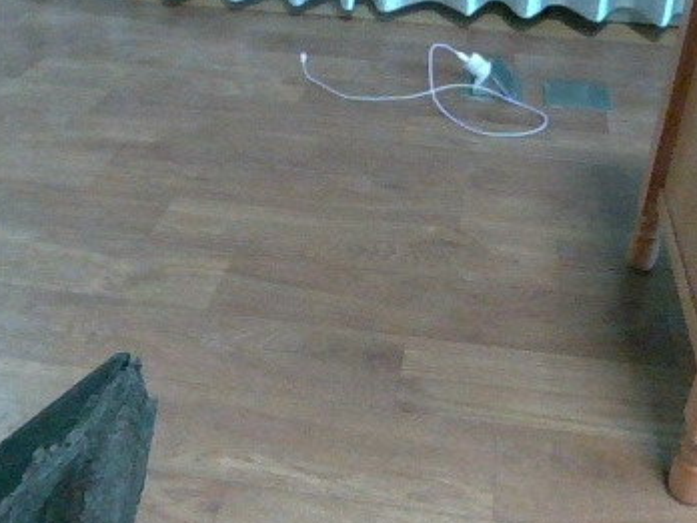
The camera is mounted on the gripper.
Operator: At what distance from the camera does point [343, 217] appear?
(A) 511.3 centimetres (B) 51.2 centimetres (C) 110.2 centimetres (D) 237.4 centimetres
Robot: C
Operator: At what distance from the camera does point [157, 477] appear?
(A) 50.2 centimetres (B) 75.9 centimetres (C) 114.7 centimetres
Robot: B
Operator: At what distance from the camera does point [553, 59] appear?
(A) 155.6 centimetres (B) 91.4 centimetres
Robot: A
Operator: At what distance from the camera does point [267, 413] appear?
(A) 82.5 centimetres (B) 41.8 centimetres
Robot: A
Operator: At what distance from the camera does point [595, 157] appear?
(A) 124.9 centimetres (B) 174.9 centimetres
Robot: A
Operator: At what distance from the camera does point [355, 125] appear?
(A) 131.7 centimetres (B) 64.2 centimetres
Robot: A
